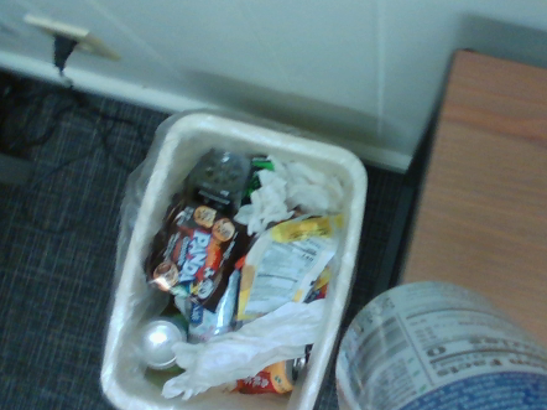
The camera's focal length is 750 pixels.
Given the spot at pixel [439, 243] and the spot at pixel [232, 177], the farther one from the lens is the spot at pixel [232, 177].
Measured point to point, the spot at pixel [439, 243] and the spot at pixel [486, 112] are 0.08 m apart.
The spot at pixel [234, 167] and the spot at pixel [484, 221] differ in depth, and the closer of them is the spot at pixel [484, 221].
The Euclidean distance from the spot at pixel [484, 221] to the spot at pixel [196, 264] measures 0.48 m.
